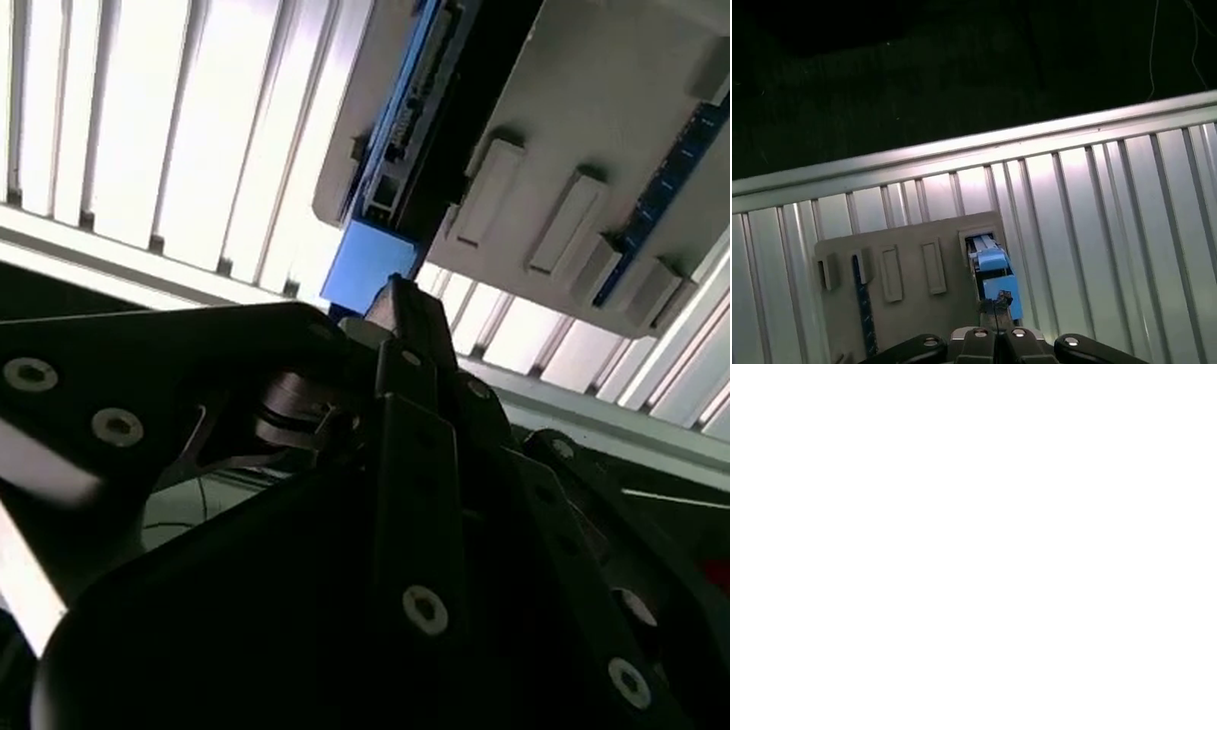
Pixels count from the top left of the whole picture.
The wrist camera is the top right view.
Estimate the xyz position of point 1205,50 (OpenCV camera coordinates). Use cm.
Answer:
(92.9, -54.4, 119.1)

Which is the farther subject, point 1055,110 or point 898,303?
point 1055,110

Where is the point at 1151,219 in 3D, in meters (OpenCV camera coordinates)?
(0.206, 0.038, 0.344)

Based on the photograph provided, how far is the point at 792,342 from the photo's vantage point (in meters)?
0.325

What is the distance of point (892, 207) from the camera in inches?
13.31

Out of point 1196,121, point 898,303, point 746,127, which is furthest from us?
point 746,127

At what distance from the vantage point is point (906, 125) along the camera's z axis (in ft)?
3.694

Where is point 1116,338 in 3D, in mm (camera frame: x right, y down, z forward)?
(162, 173, 337)

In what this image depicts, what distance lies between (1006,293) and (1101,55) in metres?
1.250

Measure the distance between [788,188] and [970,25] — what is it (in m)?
1.056

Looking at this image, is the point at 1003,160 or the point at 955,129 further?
the point at 955,129

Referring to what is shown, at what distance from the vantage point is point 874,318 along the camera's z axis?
0.325m

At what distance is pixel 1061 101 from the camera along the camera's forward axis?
1.145 metres

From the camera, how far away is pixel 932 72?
1.143 meters

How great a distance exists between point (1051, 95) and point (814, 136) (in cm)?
90.6

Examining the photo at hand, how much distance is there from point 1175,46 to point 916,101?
1.056m

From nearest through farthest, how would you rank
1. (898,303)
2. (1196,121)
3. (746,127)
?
(898,303)
(1196,121)
(746,127)

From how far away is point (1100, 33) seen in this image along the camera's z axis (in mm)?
1179

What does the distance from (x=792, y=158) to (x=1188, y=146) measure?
3.937ft

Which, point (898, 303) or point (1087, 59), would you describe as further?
point (1087, 59)

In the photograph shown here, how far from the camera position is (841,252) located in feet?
1.067

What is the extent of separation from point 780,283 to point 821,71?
1.039 m

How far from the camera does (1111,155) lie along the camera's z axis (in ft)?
1.140
